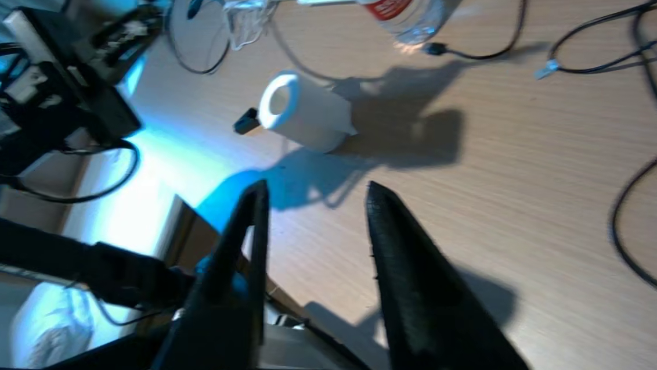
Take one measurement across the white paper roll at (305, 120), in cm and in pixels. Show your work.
Real size: about 7.3 cm
Opposite edges: (295, 141), (322, 88)
Apparent size = sqrt((322 - 295)^2 + (141 - 88)^2) = 59 px
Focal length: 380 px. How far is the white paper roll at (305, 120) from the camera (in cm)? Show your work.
Depth = focal length * real size / apparent size = 380 * 7.3 / 59 = 47.0 cm
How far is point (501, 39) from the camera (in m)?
0.392
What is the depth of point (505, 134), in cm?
36.4
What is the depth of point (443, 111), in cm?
41.8
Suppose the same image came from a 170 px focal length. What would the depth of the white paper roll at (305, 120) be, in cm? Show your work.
Depth = focal length * real size / apparent size = 170 * 7.3 / 59 = 21.0 cm
